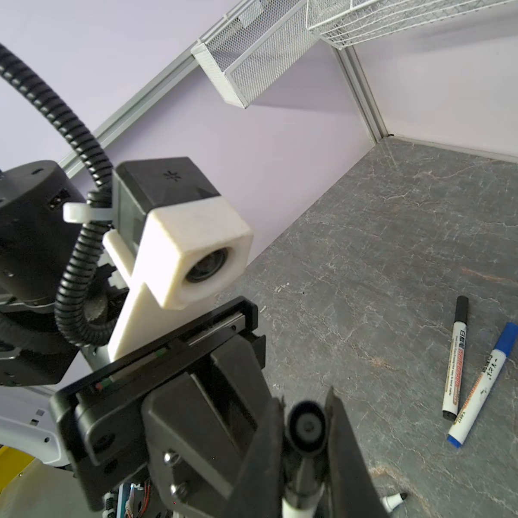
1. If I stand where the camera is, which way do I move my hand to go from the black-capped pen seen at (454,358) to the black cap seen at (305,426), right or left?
left
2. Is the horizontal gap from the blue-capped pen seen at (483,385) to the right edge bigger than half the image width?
no
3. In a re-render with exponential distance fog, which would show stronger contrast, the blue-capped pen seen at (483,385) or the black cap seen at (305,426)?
the black cap
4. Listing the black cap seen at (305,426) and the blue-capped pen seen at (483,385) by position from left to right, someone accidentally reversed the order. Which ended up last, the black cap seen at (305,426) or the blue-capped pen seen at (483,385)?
the black cap
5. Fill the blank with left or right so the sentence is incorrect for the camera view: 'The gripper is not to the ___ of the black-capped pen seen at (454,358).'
left
